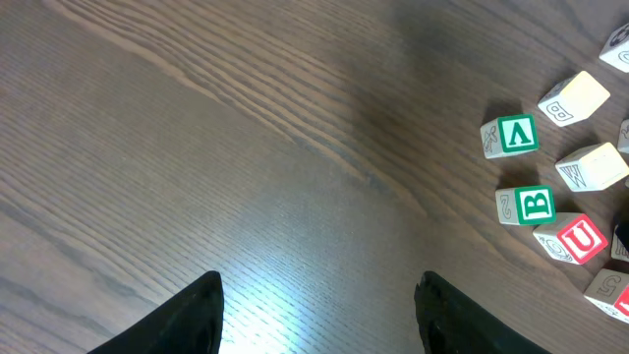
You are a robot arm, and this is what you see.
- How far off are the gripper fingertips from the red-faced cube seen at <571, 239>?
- Around 10.1 in.
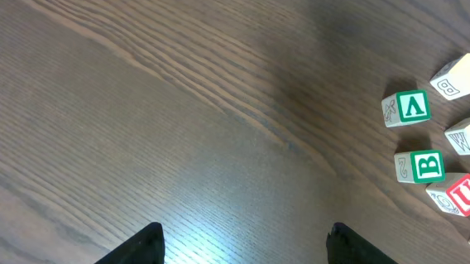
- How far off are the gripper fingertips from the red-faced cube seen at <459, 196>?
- Around 10.1 in.
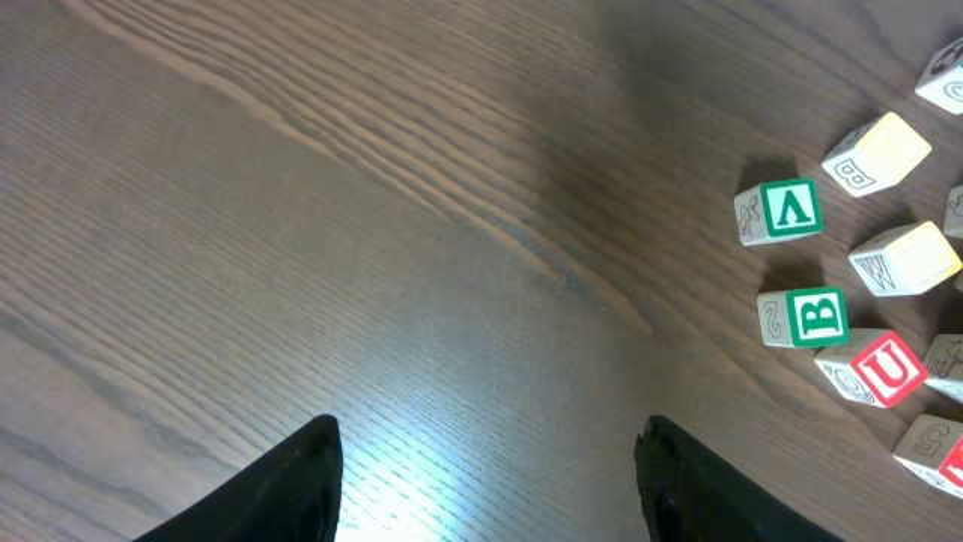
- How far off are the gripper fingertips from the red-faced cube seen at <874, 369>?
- Around 10.1 in.
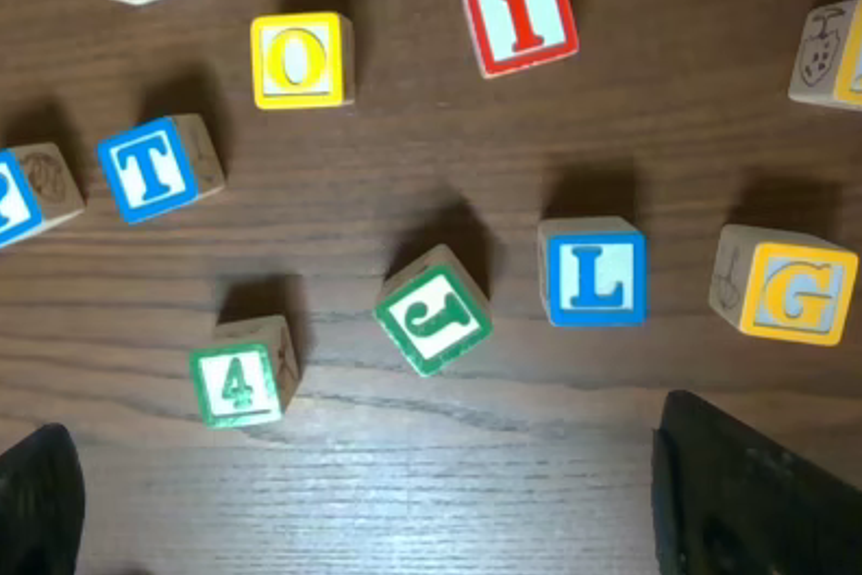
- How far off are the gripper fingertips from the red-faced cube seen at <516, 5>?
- Around 6.5 in.
